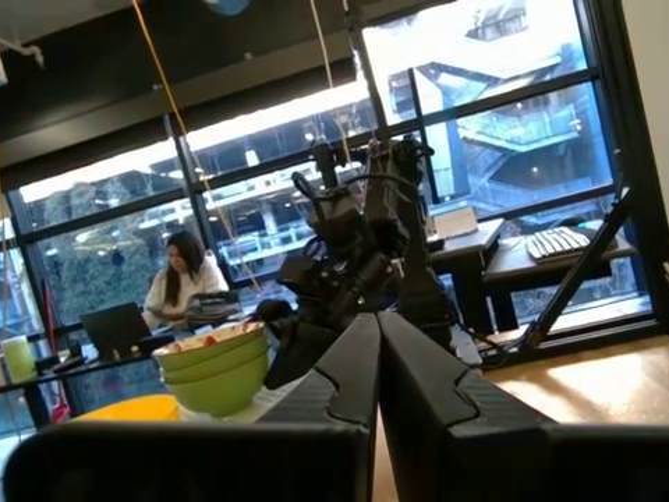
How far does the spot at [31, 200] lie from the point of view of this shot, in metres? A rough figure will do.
3.44 m
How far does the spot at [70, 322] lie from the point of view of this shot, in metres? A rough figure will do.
3.45 m
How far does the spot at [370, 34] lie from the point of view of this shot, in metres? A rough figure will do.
3.10 m
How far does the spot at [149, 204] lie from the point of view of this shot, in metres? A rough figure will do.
3.38 m
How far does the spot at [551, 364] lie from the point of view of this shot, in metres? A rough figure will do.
0.70 m
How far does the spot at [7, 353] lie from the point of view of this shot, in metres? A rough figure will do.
2.11 m
